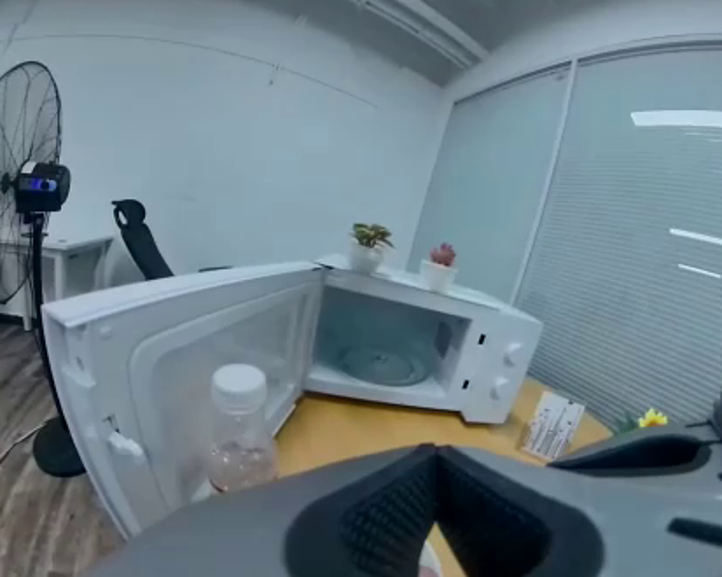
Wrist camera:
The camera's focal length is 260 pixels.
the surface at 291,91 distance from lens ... 6.0 ft
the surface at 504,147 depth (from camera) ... 4.5 ft
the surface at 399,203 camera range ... 6.9 ft
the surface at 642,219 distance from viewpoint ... 2.0 ft
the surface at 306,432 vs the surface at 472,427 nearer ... the surface at 306,432
